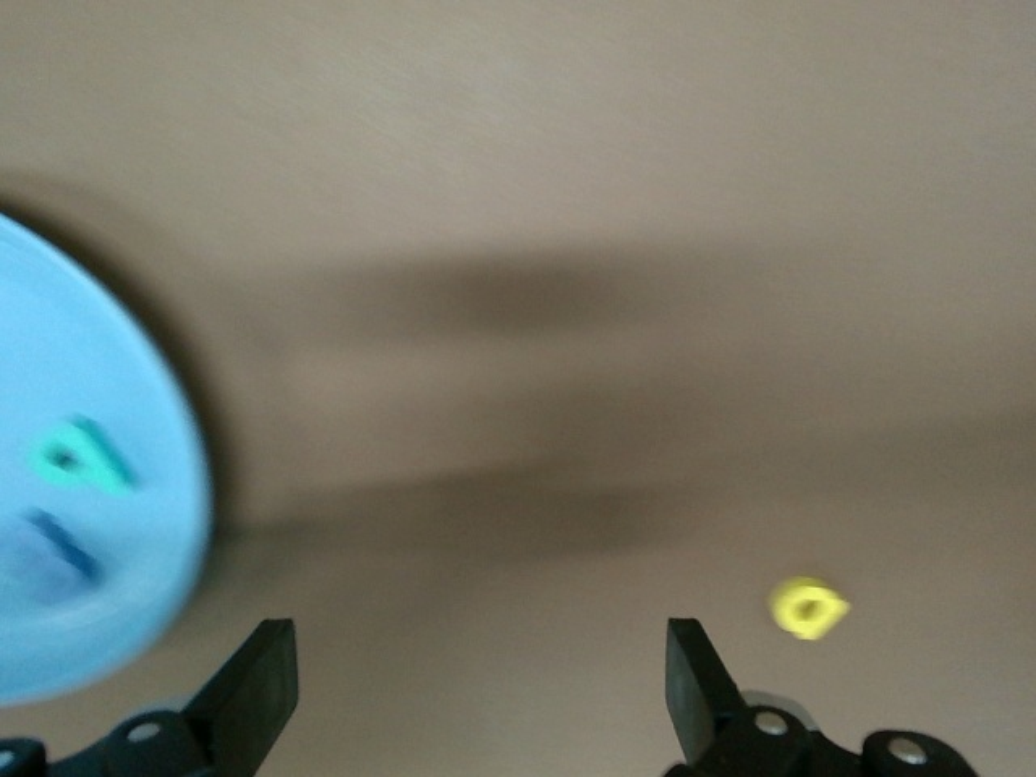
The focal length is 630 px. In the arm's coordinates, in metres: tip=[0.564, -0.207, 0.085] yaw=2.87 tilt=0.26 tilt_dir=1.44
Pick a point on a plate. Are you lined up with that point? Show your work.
Plate: at (131, 405)
Going straight down, the gripper lands at: (488, 476)
Gap right in the picture ≈ -0.127 m
Gap up in the picture ≈ 0.037 m
Picture right, in the arm's axes = (cos(yaw), sin(yaw)) = (cos(2.87), sin(2.87)) = (-0.963, 0.268)
Picture up, in the arm's axes = (-sin(yaw), cos(yaw)) = (-0.268, -0.963)
Move = gap right × picture right + gap up × picture up = -0.127 × (-0.963, 0.268) + 0.037 × (-0.268, -0.963) = (0.112, -0.070) m
Goal = tip + move = (0.564, -0.207) + (0.112, -0.070) = (0.676, -0.277) m
Distance to move = √(0.112² + (-0.070)²) = 0.132 m
Lined up (within 0.02 m)? 0.132 ≥ 0.02, so no
